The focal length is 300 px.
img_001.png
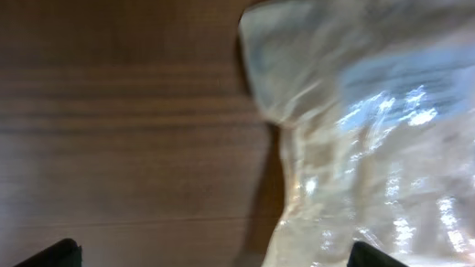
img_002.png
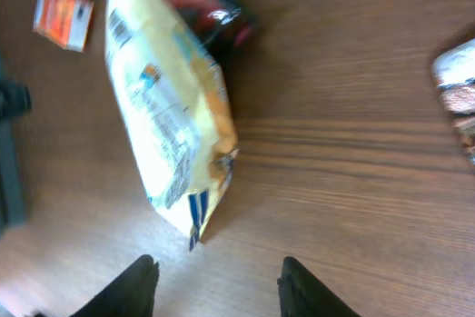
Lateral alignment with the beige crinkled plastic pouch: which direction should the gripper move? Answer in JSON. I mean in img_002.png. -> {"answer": "left"}
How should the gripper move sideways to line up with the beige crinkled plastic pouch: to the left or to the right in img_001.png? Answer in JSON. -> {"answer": "right"}
